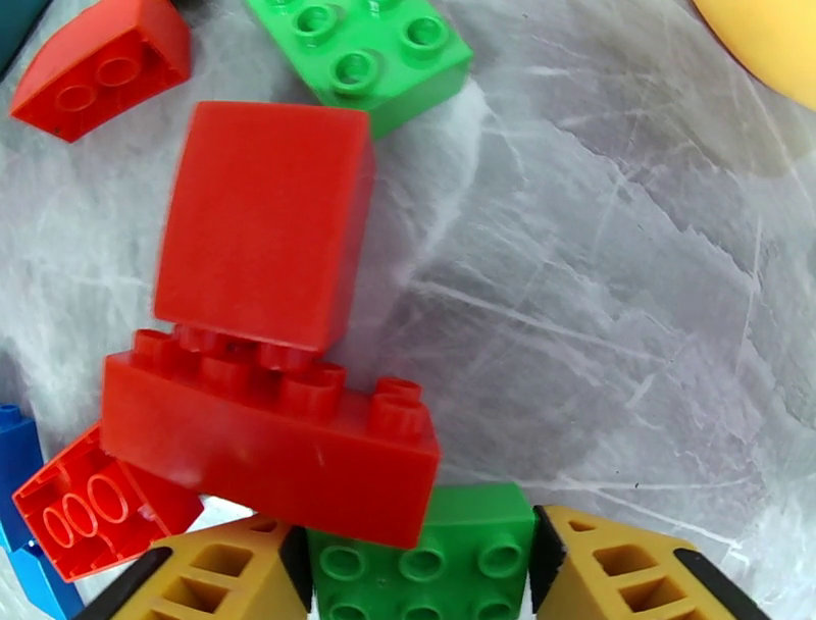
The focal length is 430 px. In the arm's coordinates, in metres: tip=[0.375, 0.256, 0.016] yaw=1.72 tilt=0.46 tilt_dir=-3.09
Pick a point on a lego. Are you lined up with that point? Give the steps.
Lego: pixel (387, 59)
Spot straight below the gripper: (427, 526)
Error right in the picture ≈ -0.007 m
Error up in the picture ≈ 0.098 m
Picture right, in the arm's axes = (cos(yaw), sin(yaw)) = (cos(1.72), sin(1.72)) = (-0.149, 0.989)
Picture up, in the arm's axes = (-sin(yaw), cos(yaw)) = (-0.989, -0.149)
Move = error right * picture right + error up * picture up = -0.007 * (-0.149, 0.989) + 0.098 * (-0.989, -0.149) = (-0.096, -0.022) m
Goal = tip + move = (0.375, 0.256) + (-0.096, -0.022) = (0.279, 0.234) m
Length of the move = sqrt((-0.096)^2 + (-0.022)^2) = 0.098 m
Lined up (within 0.02 m)? 0.098 >= 0.02, so no
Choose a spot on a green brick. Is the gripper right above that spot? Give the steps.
Green brick: pixel (465, 571)
Spot straight below the gripper: (427, 526)
Error right in the picture ≈ 0.006 m
Error up in the picture ≈ -0.004 m
Picture right, in the arm's axes = (cos(yaw), sin(yaw)) = (cos(1.72), sin(1.72)) = (-0.149, 0.989)
Picture up, in the arm's axes = (-sin(yaw), cos(yaw)) = (-0.989, -0.149)
Move = error right * picture right + error up * picture up = 0.006 * (-0.149, 0.989) + (-0.004) * (-0.989, -0.149) = (0.003, 0.007) m
Goal = tip + move = (0.375, 0.256) + (0.003, 0.007) = (0.378, 0.263) m
Length of the move = sqrt(0.003^2 + 0.007^2) = 0.008 m
Lined up (within 0.02 m)? 0.008 < 0.02, so yes
